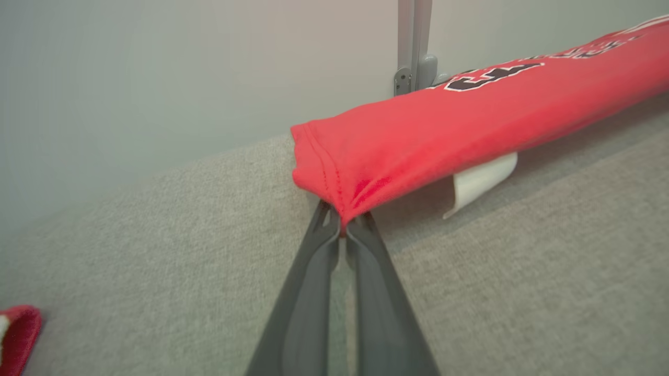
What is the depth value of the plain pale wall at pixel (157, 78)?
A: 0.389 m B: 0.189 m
A: 0.389 m
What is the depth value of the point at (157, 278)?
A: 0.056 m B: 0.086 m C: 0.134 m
C: 0.134 m
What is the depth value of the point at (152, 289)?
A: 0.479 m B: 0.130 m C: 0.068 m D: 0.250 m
B: 0.130 m
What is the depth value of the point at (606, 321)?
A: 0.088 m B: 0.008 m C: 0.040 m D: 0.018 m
A: 0.088 m
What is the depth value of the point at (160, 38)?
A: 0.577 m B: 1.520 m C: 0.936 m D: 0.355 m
D: 0.355 m
